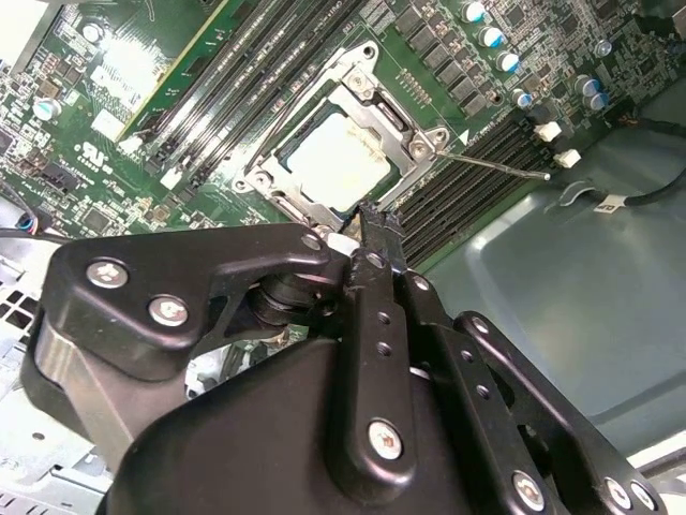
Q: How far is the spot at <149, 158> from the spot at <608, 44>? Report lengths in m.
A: ~0.23 metres
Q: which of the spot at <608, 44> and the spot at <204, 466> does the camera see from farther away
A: It's the spot at <608, 44>.
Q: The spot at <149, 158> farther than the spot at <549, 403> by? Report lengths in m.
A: 0.10 metres.
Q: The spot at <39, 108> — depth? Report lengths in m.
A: Maybe 0.20 metres.
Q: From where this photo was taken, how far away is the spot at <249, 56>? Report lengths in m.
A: Its depth is about 0.19 metres.
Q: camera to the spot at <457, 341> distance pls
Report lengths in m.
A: That's 0.10 metres.
